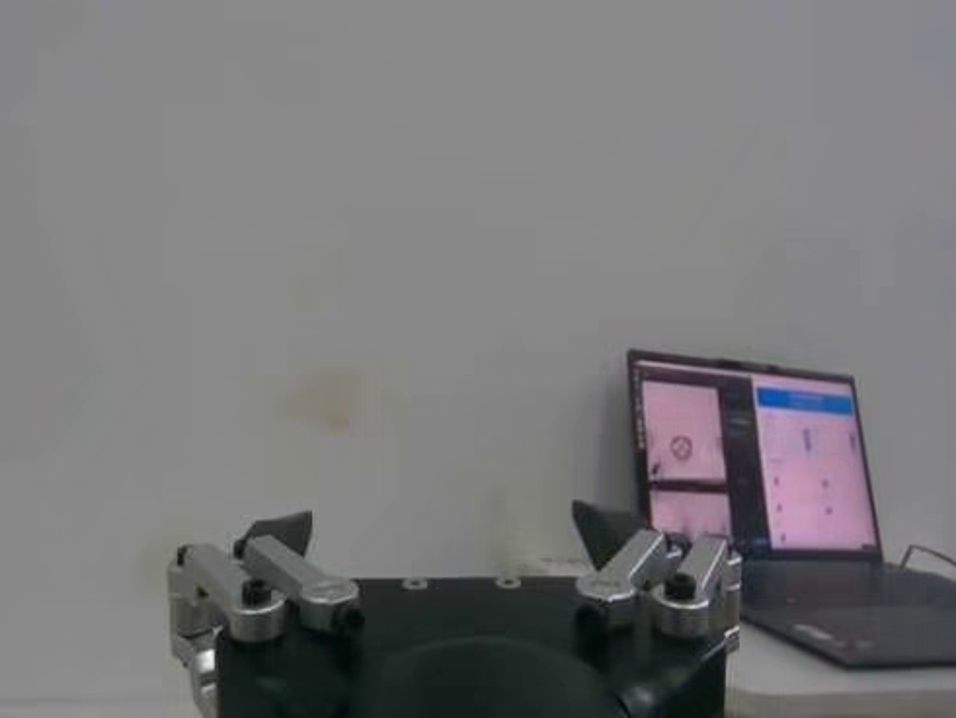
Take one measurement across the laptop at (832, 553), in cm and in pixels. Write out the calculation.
Actual size ≈ 41.2 cm
Endpoints: (676, 356), (922, 666)
Apparent size = √((922 - 676)² + (666 - 356)²) = 396 px
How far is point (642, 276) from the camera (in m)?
0.849
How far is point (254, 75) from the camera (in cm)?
73.0
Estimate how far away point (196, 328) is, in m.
0.698
